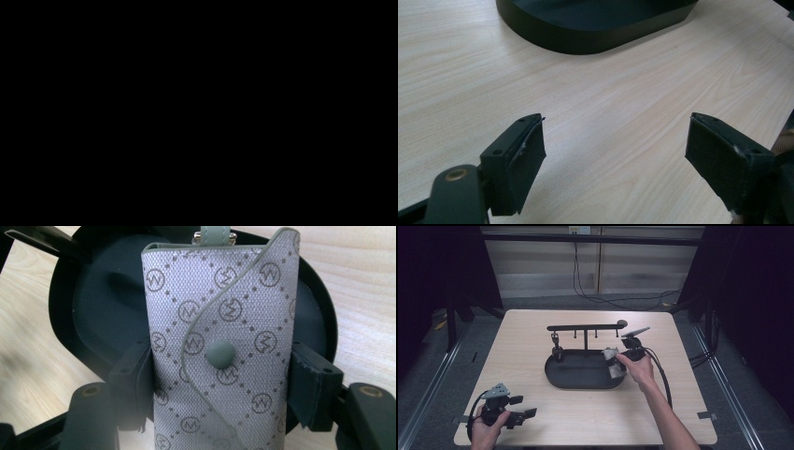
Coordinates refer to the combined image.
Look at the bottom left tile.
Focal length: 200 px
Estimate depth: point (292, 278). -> 70mm.
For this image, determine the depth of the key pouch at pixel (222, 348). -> 72mm.
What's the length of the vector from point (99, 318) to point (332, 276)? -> 229mm.
